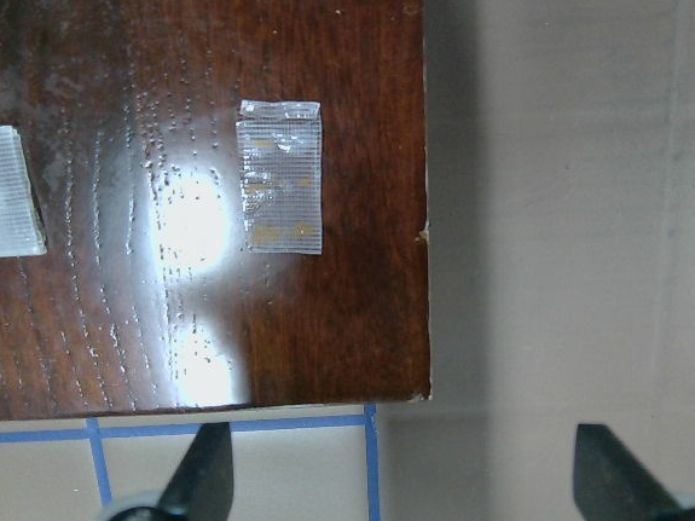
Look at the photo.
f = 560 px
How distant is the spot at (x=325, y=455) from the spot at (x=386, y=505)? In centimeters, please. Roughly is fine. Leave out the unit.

7

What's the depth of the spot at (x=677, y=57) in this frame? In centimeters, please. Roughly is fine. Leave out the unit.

41

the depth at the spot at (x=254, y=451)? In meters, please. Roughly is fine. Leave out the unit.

0.48

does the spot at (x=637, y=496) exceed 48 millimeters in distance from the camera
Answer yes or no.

Yes.

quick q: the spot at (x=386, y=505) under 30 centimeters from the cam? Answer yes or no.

No.

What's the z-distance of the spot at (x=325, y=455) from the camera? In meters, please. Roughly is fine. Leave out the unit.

0.48

